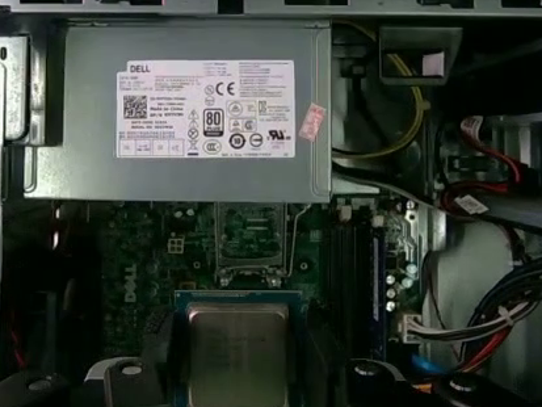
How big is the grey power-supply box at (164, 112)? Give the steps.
Real size: about 11.5 cm
Edge pixels: (63, 112), (328, 112)
Apparent size = 328 - 63 = 265 px
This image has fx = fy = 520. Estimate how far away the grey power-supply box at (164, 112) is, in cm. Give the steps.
Distance = focal length * real size / apparent size = 520 * 11.5 / 265 = 22.6 cm
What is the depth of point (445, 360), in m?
0.353
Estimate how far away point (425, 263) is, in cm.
36.6
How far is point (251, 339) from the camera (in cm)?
15.0
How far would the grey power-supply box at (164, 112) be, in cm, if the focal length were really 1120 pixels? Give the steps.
Distance = focal length * real size / apparent size = 1120 * 11.5 / 265 = 48.6 cm
